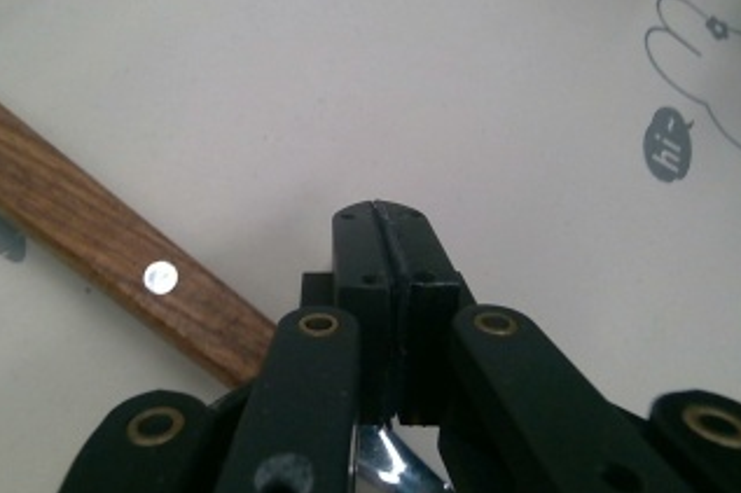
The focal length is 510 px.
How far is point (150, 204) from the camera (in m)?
0.110
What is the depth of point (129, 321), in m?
0.101
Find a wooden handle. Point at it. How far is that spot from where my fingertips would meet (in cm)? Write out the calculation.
Where the fingertips would meet: at (367, 247), depth ≈ 11.2 cm
Wooden handle: at (61, 204), depth ≈ 9.3 cm
Ahead = object depth − fingertip depth = 9.3 − 11.2 = -1.9 cm
Right of the fingertips ≈ -5.8 cm
Down from the fingertips ≈ -0.8 cm
Straight-line distance = √(ahead² + right² + down²) = √((-1.9)² + (-5.8)² + (-0.8)²) = 6.2 cm
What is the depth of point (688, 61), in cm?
18.4
